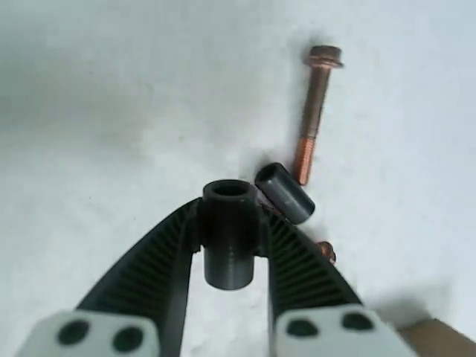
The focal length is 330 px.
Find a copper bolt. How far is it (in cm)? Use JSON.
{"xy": [324, 57], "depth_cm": 17.0}
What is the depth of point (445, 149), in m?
0.230
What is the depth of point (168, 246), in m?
0.106
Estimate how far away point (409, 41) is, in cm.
21.0
